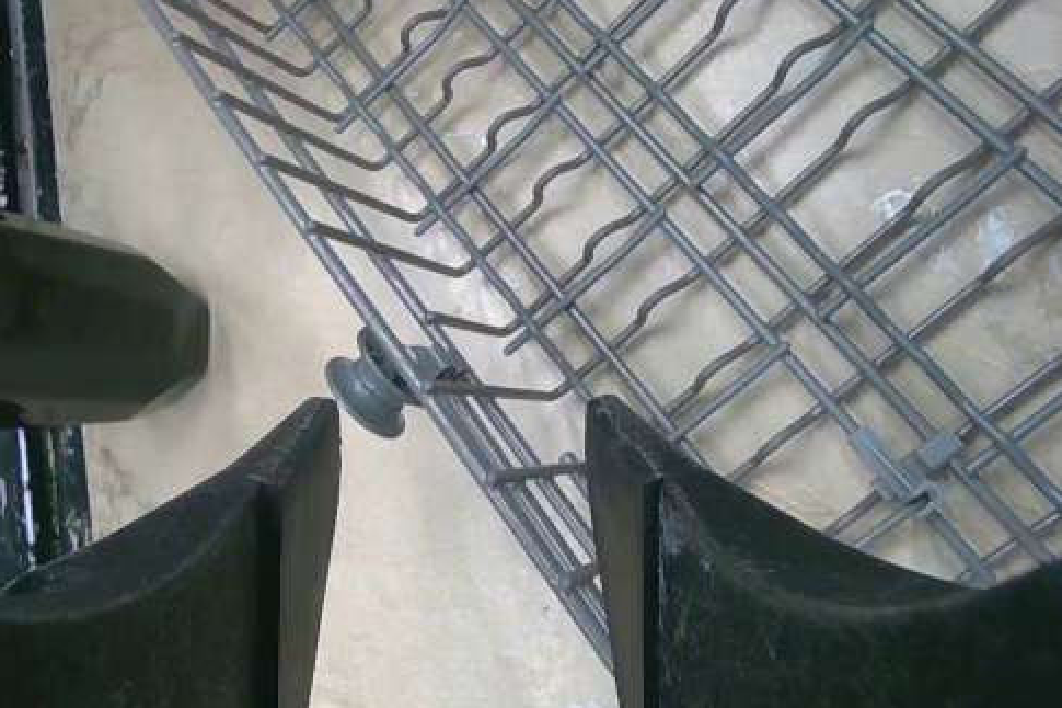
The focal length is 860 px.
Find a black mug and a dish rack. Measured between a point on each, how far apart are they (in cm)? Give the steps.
Black mug: at (3, 321), depth ≈ 28.5 cm
Dish rack: at (708, 101), depth ≈ 29.1 cm
Gap across the image ≈ 24.8 cm
Depth gap = 29.1 − 28.5 = 0.6 cm
Straight-line distance = √(gap across the image² + depth gap²) = √(24.8² + 0.6²) = 24.8 cm
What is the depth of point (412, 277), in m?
0.340
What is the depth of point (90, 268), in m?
0.323
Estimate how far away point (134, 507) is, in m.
0.399
